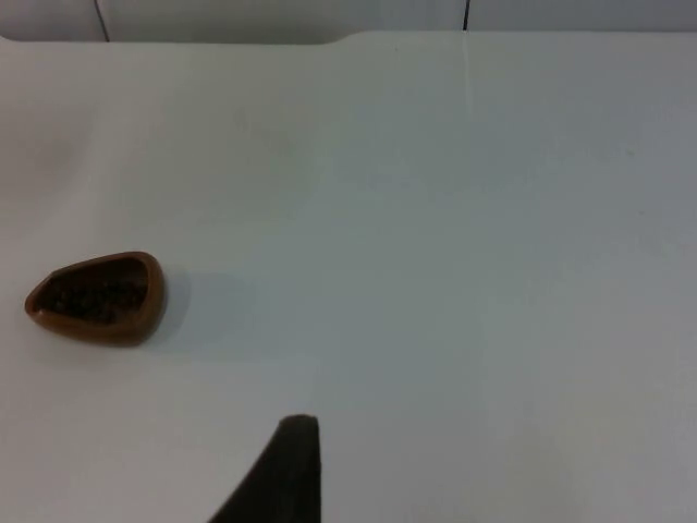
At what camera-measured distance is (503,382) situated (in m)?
0.44

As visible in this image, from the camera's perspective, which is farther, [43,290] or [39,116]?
[39,116]

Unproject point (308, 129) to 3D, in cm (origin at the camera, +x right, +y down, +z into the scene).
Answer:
(-3.6, -14.1, 61.7)

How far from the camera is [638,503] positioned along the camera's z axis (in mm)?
384

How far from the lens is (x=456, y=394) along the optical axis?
0.43 metres

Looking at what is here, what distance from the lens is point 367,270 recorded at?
1.649ft

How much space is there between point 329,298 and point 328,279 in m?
0.02

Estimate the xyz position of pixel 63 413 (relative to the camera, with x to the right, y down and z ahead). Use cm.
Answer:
(-18.2, 8.5, 43.0)

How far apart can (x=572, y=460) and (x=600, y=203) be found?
0.23 m

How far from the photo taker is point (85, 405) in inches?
17.05

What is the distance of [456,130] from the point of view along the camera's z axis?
611mm

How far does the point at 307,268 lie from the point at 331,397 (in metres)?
0.11

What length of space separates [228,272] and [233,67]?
0.28m

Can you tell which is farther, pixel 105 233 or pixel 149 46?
pixel 149 46

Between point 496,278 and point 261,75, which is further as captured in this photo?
point 261,75

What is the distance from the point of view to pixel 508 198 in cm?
55.1

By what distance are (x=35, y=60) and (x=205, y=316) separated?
40.5cm

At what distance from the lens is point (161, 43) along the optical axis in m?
0.72

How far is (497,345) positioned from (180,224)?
0.27 meters

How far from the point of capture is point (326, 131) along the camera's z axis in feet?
2.01

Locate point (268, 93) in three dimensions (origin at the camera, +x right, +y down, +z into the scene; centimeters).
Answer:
(-7.7, -18.4, 65.5)
